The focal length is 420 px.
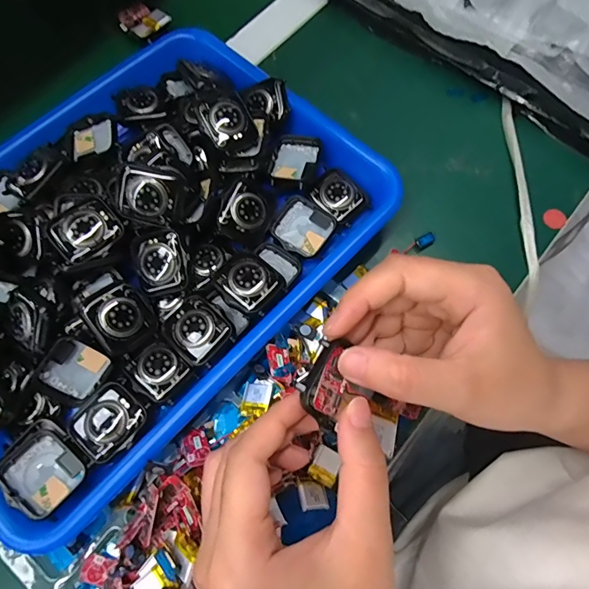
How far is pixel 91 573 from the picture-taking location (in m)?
0.242

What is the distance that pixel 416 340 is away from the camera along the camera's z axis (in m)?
0.224

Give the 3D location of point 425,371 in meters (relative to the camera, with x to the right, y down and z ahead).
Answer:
(0.054, 0.032, 0.174)

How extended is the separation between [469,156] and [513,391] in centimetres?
23.4

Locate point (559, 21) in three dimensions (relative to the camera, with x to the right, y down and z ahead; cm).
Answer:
(19.1, -19.7, 30.3)

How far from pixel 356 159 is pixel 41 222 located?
0.720 ft

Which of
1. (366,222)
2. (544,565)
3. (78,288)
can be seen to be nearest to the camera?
(544,565)

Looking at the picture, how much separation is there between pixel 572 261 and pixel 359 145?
19.93 inches

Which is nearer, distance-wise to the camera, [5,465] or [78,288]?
[5,465]

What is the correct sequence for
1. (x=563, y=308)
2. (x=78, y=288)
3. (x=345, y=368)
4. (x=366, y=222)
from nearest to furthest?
1. (x=345, y=368)
2. (x=78, y=288)
3. (x=366, y=222)
4. (x=563, y=308)

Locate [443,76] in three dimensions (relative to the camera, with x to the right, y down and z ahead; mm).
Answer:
(130, -190, 367)

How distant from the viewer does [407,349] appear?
227 mm

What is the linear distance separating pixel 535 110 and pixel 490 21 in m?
0.078

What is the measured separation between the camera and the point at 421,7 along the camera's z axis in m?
0.334

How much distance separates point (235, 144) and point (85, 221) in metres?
0.113

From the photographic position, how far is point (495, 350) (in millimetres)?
181

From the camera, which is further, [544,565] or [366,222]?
[366,222]

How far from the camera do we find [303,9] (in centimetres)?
39.4

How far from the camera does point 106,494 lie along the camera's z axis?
23.1 cm

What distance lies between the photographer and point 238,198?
28.4 centimetres

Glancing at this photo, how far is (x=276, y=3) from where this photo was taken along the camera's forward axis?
39.6cm

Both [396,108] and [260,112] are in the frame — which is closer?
[260,112]

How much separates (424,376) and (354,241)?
144mm
